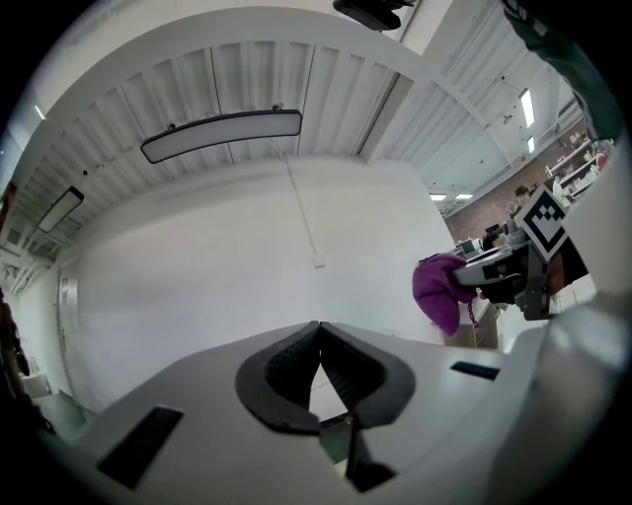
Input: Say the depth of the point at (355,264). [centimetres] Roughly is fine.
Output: 122 cm
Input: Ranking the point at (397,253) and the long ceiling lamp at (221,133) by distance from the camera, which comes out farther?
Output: the point at (397,253)
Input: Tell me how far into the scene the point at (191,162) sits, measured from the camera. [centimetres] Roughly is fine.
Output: 115 cm
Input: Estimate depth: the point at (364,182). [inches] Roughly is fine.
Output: 63 in
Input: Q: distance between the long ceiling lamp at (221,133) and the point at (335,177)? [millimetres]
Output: 1159 mm
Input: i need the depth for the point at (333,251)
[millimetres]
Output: 1230 mm
